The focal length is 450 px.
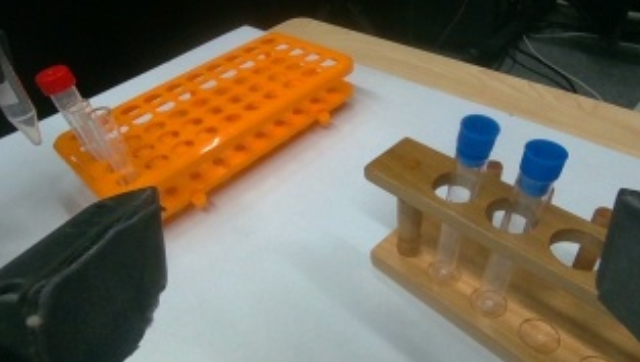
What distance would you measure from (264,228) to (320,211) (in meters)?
0.042

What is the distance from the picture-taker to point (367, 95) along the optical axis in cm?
44.7

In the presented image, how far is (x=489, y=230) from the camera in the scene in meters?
0.191

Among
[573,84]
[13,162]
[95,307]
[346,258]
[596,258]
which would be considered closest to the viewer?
[95,307]

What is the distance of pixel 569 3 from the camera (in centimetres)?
175.9

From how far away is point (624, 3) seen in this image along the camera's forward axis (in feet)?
4.464

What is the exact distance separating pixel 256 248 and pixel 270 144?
10.0 cm

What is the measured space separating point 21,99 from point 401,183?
0.230 m

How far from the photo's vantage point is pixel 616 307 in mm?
80

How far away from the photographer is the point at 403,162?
0.759ft

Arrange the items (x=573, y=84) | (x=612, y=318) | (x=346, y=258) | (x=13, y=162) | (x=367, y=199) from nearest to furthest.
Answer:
1. (x=612, y=318)
2. (x=346, y=258)
3. (x=367, y=199)
4. (x=13, y=162)
5. (x=573, y=84)

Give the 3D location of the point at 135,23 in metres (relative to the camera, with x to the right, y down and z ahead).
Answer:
(-0.468, -0.402, 1.143)

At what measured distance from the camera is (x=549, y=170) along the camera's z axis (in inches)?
6.61

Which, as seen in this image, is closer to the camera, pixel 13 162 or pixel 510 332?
pixel 510 332

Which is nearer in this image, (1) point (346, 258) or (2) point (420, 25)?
(1) point (346, 258)

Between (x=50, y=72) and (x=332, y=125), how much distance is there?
225mm

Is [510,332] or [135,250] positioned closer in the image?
[135,250]

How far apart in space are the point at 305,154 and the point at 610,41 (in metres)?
1.534

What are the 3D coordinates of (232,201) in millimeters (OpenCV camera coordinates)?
(-69, 16, 355)

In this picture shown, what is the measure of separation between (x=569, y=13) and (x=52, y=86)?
2150 mm

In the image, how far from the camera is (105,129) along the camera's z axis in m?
0.310

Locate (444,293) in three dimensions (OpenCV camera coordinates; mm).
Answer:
(71, 64, 251)

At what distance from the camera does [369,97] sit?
1.458 feet
